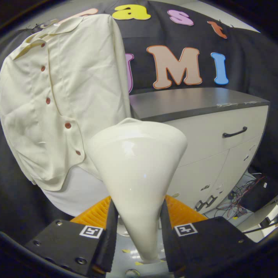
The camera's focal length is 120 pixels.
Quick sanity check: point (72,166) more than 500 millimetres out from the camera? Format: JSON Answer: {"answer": false}
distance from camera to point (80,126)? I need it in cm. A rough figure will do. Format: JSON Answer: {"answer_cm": 24}
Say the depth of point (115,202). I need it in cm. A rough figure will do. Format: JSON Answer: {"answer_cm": 11}
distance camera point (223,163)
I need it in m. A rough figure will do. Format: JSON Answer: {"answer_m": 0.30}
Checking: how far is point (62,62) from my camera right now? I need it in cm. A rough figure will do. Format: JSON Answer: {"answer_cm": 15}
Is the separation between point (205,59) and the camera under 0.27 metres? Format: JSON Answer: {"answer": false}
